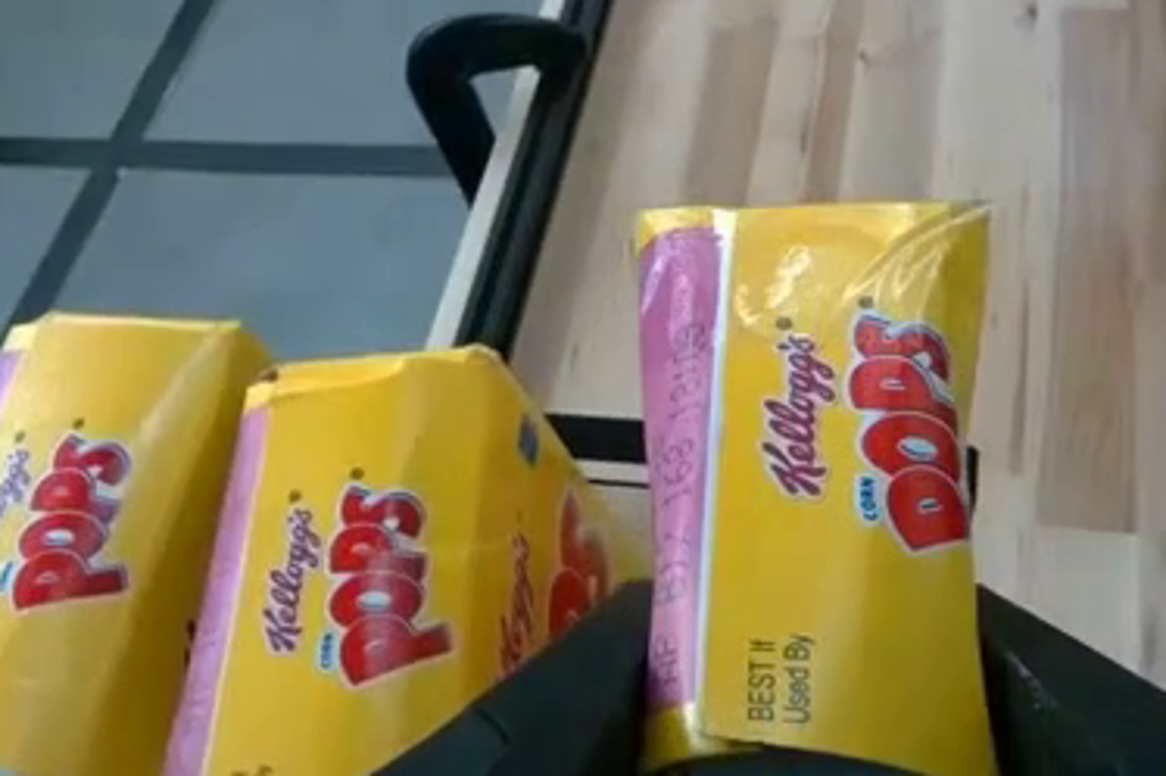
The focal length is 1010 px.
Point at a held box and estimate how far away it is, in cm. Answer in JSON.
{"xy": [827, 634], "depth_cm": 8.2}
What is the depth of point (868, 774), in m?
0.082
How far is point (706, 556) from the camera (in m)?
0.087
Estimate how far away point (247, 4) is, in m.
2.074
